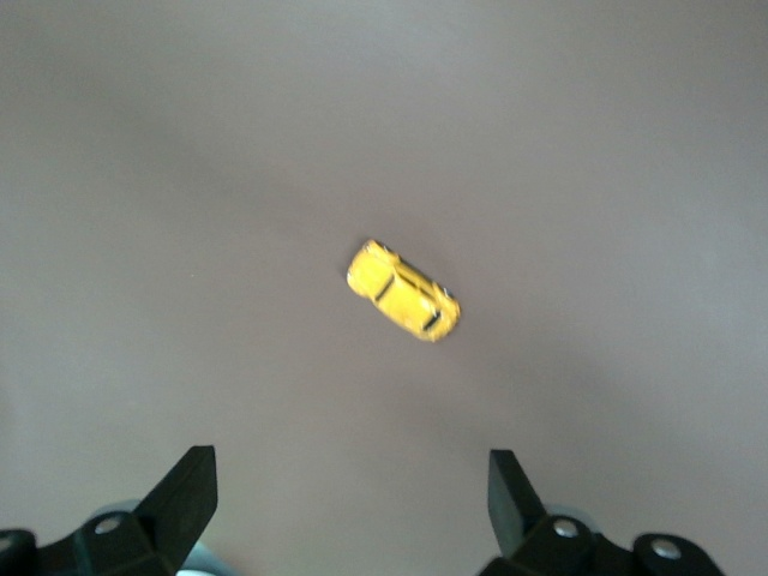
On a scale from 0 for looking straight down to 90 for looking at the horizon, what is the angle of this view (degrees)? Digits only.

19

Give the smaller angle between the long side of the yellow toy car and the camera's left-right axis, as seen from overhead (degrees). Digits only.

35

